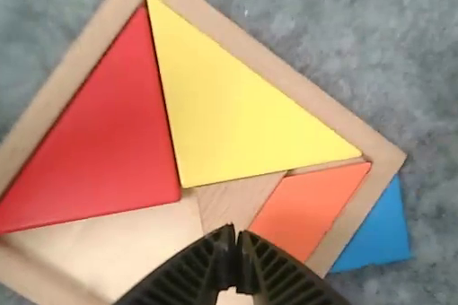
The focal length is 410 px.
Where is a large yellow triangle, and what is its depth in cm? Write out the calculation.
Pixel: (234, 111)
Edge pixels: (179, 175), (256, 72)
Apparent size = √((256 - 179)² + (175 - 72)²) = 129 px
Physical size ≈ 4.6 cm
Depth = focal length × physical size / apparent size = 410 × 4.6 / 129 = 14.6 cm
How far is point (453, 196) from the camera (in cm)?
16.8
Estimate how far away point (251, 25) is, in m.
0.16
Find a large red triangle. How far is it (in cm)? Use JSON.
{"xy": [100, 157], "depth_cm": 14.2}
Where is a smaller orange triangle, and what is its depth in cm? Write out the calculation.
Pixel: (310, 211)
Edge pixels: (283, 178), (338, 216)
Apparent size = √((338 - 283)² + (216 - 178)²) = 67 px
Physical size ≈ 2.5 cm
Depth = focal length × physical size / apparent size = 410 × 2.5 / 67 = 15.3 cm
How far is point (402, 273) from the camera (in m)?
0.17
